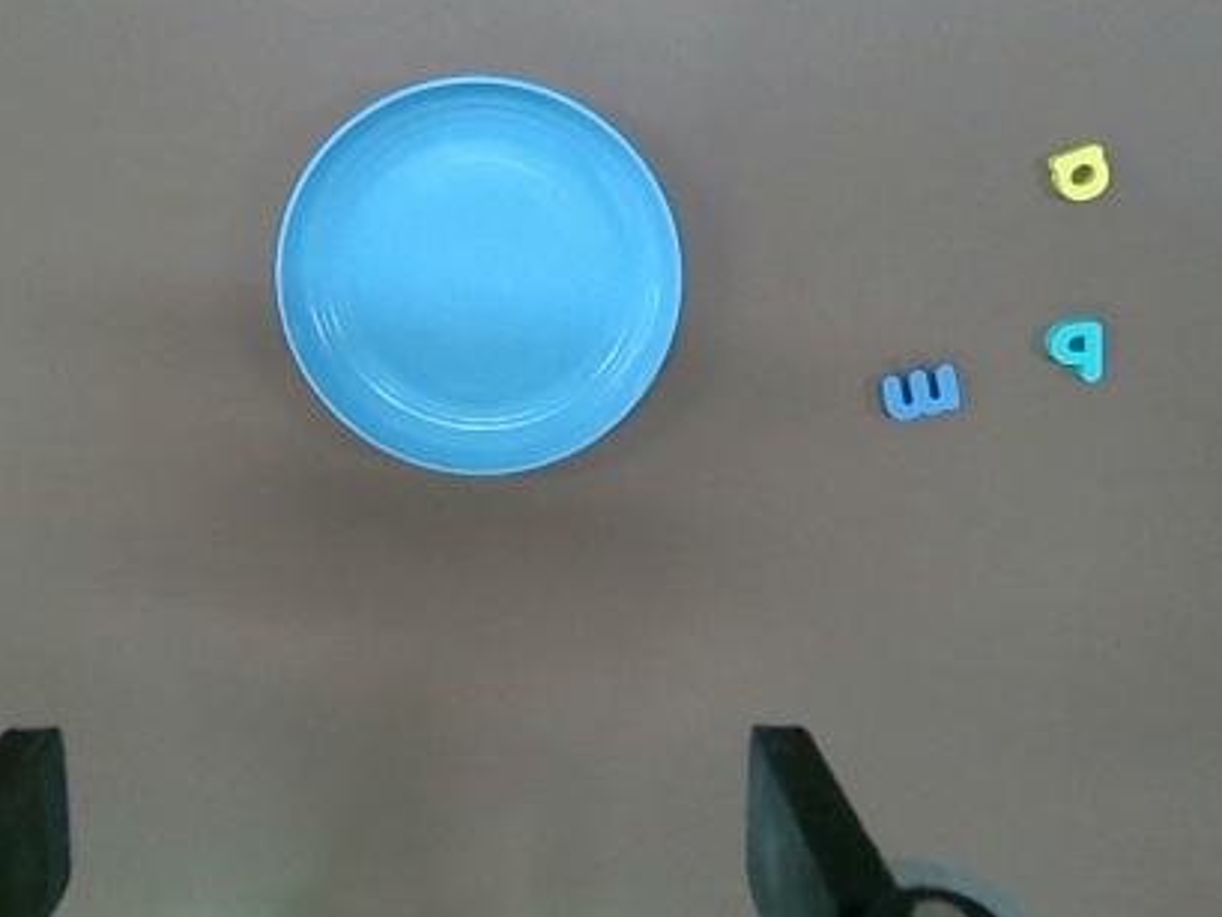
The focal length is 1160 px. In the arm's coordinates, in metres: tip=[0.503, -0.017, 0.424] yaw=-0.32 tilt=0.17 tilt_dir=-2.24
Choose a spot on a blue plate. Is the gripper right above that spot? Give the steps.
Blue plate: at (479, 255)
Going straight down, the gripper lands at: (512, 229)
Gap right in the picture ≈ -0.018 m
Gap up in the picture ≈ -0.012 m
Picture right, in the arm's axes = (cos(yaw), sin(yaw)) = (cos(-0.32), sin(-0.32)) = (0.949, -0.315)
Picture up, in the arm's axes = (-sin(yaw), cos(yaw)) = (0.315, 0.949)
Move = gap right × picture right + gap up × picture up = -0.018 × (0.949, -0.315) + (-0.012) × (0.315, 0.949) = (-0.021, -0.006) m
Goal = tip + move = (0.503, -0.017) + (-0.021, -0.006) = (0.482, -0.023) m
Length of the move = √((-0.021)² + (-0.006)²) = 0.022 m
Lined up (within 0.02 m)? 0.022 ≥ 0.02, so no
